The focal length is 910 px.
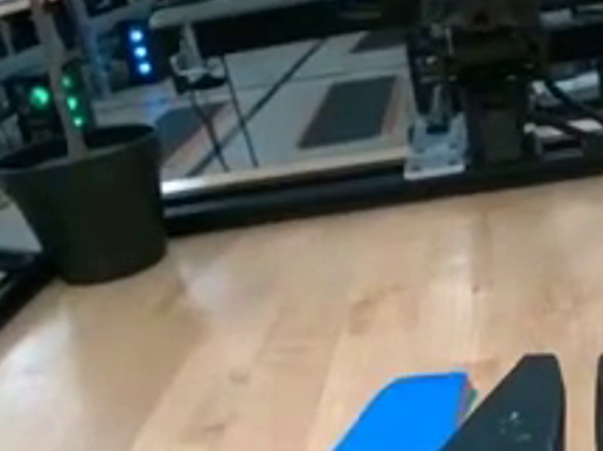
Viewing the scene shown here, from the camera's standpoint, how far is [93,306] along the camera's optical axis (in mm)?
703

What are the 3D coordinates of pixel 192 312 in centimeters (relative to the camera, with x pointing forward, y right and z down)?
(64.7, -7.0, 6.0)

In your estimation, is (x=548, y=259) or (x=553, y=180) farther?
(x=553, y=180)

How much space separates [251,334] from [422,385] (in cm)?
26.0

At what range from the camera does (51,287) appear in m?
0.76

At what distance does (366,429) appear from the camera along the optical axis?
31.6 cm

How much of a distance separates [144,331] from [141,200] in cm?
13.5

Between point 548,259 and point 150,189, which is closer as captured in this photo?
point 548,259

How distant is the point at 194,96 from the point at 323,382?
0.82 m

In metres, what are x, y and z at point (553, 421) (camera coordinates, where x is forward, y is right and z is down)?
(0.083, 0.024, 0.019)

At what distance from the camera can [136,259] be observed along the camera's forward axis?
74.1 cm

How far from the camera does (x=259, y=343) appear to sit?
1.892 feet

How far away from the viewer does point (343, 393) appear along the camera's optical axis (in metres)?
0.49

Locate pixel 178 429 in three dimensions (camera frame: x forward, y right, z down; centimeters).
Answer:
(49.9, -6.2, 10.8)

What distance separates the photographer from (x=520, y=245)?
2.056 ft

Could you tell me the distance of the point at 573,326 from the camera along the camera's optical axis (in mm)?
495

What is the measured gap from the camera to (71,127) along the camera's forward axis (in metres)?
0.74

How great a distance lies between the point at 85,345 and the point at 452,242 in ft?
0.85

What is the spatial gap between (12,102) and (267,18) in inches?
163.92

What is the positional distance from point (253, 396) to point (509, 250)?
214 millimetres
